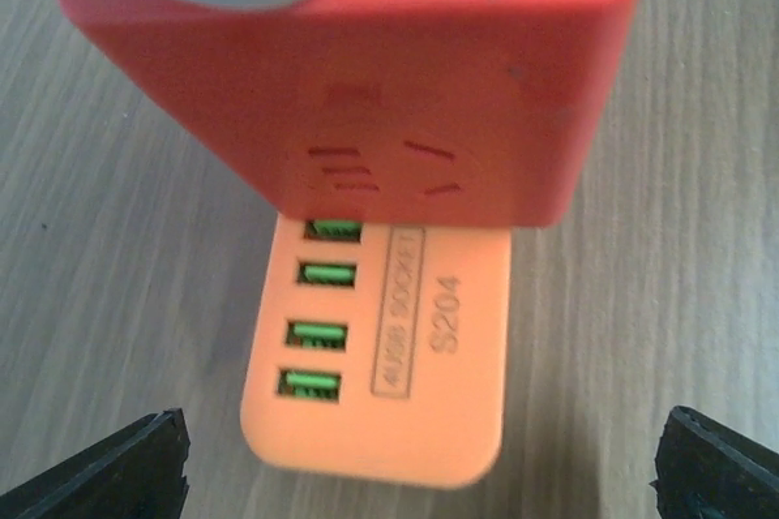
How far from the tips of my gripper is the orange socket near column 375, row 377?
1.5 centimeters
